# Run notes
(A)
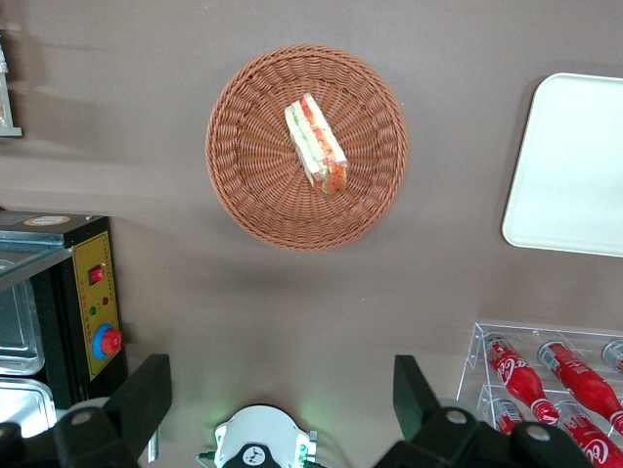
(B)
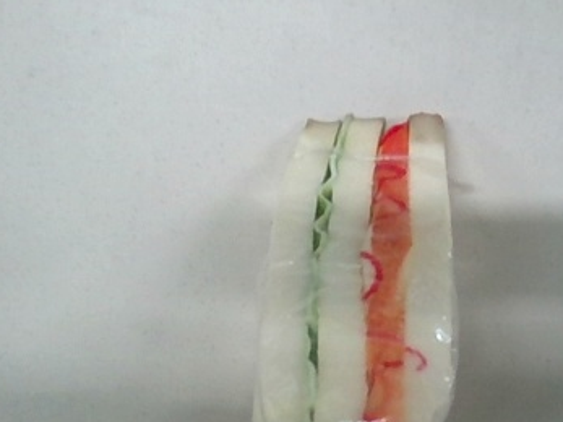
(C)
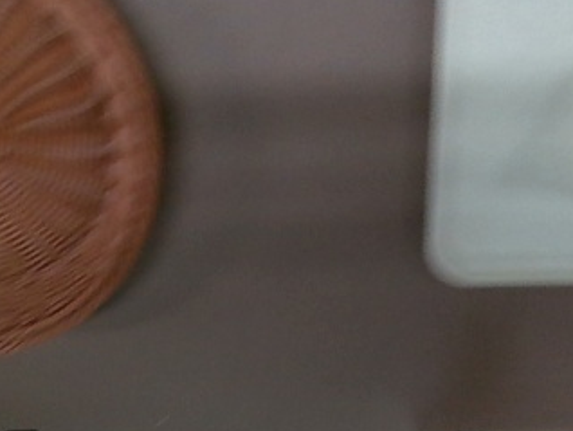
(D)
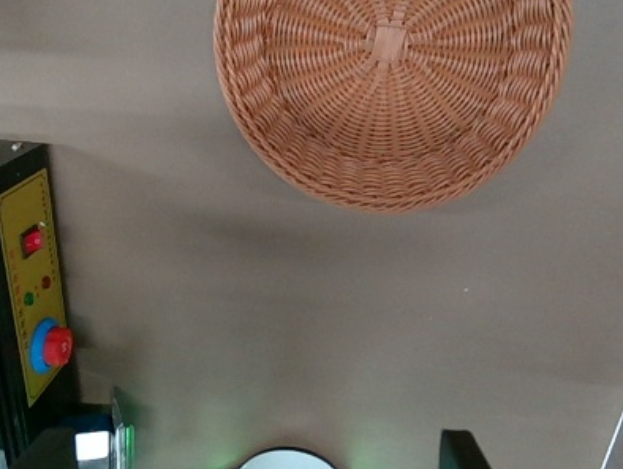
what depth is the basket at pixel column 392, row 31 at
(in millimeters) 551 millimetres
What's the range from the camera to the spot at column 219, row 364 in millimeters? 719 millimetres
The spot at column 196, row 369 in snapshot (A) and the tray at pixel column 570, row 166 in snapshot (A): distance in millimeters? 738 millimetres
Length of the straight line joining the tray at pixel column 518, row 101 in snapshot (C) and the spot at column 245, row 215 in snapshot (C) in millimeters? 204 millimetres
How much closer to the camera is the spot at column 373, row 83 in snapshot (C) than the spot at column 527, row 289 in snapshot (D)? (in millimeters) 175 millimetres
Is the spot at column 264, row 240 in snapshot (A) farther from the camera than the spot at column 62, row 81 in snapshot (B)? yes
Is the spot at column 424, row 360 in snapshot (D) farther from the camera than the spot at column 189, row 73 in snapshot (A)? yes
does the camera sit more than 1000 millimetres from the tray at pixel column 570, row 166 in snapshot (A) no
